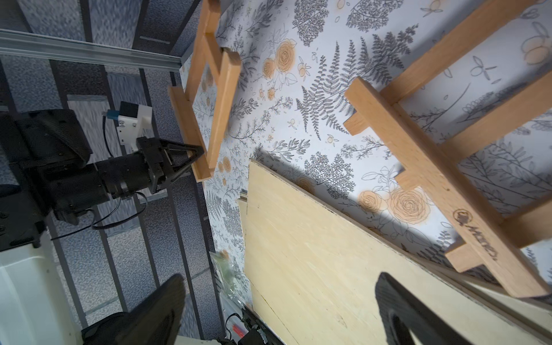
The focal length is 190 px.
Question: left or right of the gripper, the plywood boards @ x=328, y=268?
Answer: Right.

Question: Along the approach axis only, how far from the fingertips to the plywood boards @ x=328, y=268? A rough figure will do.
Answer: 14cm.

